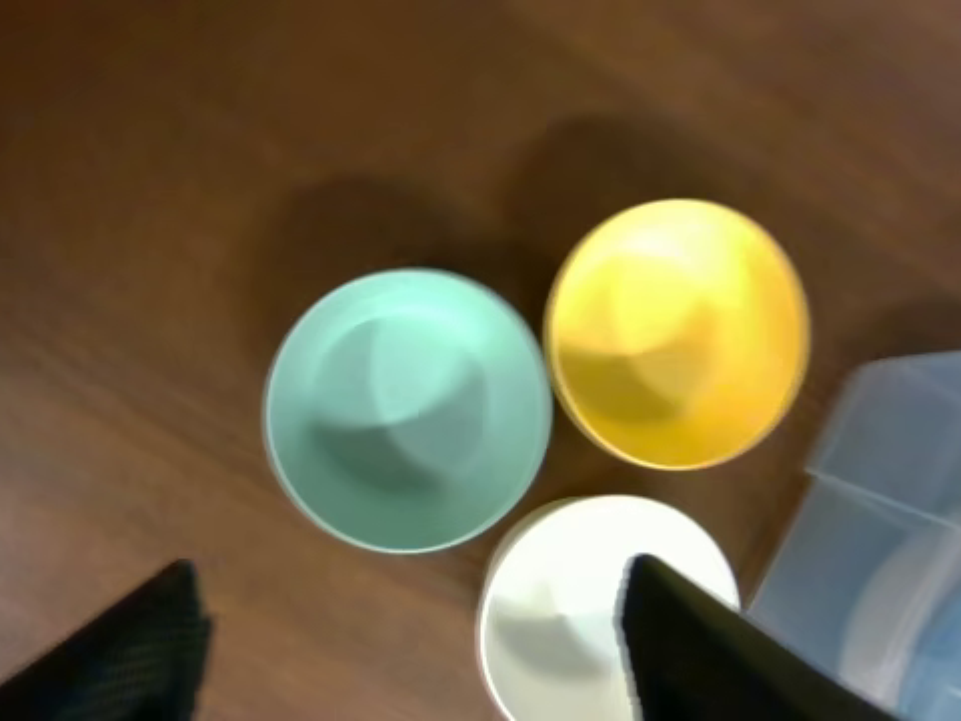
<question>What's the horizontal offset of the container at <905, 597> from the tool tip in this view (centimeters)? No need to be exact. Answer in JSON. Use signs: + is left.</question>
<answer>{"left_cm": -19}</answer>
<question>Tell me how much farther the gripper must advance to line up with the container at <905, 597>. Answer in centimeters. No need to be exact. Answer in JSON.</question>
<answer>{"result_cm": 11}</answer>
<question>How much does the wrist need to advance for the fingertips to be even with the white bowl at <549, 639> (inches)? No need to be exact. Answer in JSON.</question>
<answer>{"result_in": 6}</answer>
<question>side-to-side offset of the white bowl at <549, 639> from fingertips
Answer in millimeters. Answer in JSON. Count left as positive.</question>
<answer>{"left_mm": -65}</answer>
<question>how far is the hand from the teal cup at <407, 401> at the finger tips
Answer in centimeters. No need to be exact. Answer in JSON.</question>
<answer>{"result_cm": 22}</answer>
